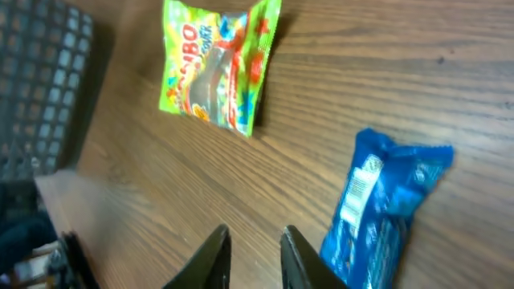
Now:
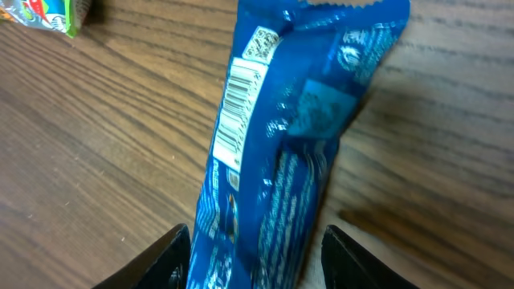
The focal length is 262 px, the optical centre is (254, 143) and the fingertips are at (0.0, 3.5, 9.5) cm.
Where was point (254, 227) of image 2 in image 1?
[364, 259]
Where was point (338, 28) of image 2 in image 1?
[414, 160]
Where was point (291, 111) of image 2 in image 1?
[389, 201]
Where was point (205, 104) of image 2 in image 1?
[326, 183]
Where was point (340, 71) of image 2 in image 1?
[414, 183]
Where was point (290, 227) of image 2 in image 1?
[385, 261]
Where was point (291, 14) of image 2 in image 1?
[386, 146]
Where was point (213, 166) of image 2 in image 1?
[339, 223]
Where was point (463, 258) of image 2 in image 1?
out of view
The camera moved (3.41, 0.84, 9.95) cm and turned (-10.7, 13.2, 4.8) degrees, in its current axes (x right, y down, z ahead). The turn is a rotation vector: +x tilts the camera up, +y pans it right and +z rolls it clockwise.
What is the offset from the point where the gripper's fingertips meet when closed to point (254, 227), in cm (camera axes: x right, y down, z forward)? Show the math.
Match in image 1: (364, 259)
Lens distortion: small
Corrected for the turn = (364, 259) rotated by (10.7, -13.2, -4.8) degrees = (300, 193)
Parallax in x = 300 - 254 = 46 px
Pixels from centre = 300 - 254 = 46 px
Depth = (focal length * move right - pixels from centre * move ahead) / parallax = (262 * 3.41 - 46 * 9.95) / 46 = (893.42 - 457.7) / 46 = 435.72 / 46 = 9.5 cm
Right of the camera = (x - centre x) * depth / focal length = (254 - 254) * 9.5 / 262 = 0.0 cm
Down from the camera = (y - centre y) * depth / focal length = (227 - 143) * 9.5 / 262 = 3.0 cm
Offset = (right, down, depth) - fingertips = (0.0, 3.0, 9.5) - (0.0, 3.5, 9.5) = (0.0, -0.5, 0.0) cm
Between the fingers? yes
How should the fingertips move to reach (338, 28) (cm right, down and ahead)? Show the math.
Match in image 1: (414, 160)
Lens distortion: small
Corrected for the turn = (414, 160) rotated by (10.7, -13.2, -4.8) degrees = (340, 102)
Parallax in y = 102 - 28 = 74 px
Pixels from centre = 102 - 143 = -41 px
Depth = (focal length * move down - pixels from centre * move ahead) / parallax = (262 * 0.84 - (-41) * 9.95) / 74 = (220.08 - (-407.95)) / 74 = 628.03 / 74 = 8.5 cm
Right of the camera = (x - centre x) * depth / focal length = (338 - 254) * 8.5 / 262 = 2.7 cm
Down from the camera = (y - centre y) * depth / focal length = (28 - 143) * 8.5 / 262 = -3.7 cm
Offset = (right, down, depth) - fingertips = (2.7, -3.7, 8.5) - (0.0, 3.5, 9.5) = (2.7, -7.2, -1.0) cm
Between the fingers? no
